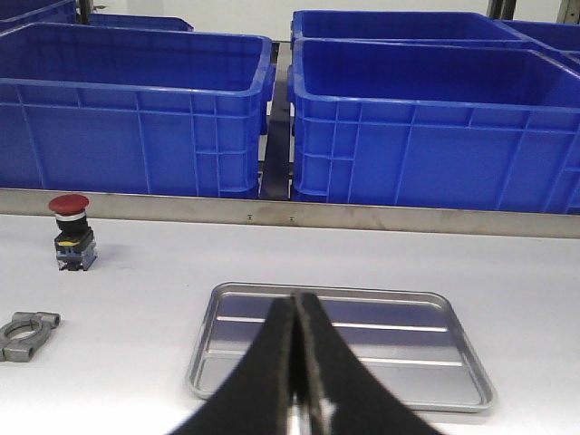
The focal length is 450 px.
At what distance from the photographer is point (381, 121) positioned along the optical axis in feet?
1.77

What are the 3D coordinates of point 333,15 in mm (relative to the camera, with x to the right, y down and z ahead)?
(110, -452, 1061)

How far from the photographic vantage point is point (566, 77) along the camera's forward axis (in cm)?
68.1

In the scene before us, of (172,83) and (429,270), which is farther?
(172,83)

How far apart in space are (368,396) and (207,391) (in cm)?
30.0

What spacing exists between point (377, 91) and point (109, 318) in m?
0.62

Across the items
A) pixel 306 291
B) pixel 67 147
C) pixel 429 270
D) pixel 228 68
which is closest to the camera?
pixel 306 291

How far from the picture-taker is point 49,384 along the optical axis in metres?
0.34

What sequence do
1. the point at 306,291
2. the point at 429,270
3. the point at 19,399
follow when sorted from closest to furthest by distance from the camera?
the point at 19,399 → the point at 306,291 → the point at 429,270

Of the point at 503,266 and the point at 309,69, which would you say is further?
the point at 309,69

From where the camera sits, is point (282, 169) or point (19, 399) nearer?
point (19, 399)

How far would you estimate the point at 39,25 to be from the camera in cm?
77.8

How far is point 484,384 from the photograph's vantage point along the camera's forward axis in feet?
1.16

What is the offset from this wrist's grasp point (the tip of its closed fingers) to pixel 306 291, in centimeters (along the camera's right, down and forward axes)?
(1.7, 5.5, 34.4)

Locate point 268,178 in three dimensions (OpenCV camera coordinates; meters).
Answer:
(-0.027, -0.041, 0.650)

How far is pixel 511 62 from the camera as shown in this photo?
2.609ft

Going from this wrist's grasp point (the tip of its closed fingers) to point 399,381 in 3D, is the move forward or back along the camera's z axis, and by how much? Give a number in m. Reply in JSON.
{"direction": "forward", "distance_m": 0.244}

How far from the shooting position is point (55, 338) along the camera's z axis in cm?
39.1

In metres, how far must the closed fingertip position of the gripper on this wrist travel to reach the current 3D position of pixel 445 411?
0.27

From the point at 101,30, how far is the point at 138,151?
34.4 centimetres

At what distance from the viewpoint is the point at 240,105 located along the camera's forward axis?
1.753 ft

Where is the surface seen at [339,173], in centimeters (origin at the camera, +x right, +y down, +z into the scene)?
(6.8, -4.4, 58.3)

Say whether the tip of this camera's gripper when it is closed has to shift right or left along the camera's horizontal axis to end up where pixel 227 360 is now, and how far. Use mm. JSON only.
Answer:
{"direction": "left", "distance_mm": 53}

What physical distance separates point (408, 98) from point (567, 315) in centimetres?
49.8

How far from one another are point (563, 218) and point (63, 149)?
656mm

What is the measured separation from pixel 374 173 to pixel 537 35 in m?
0.76

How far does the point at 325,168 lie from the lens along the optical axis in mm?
581
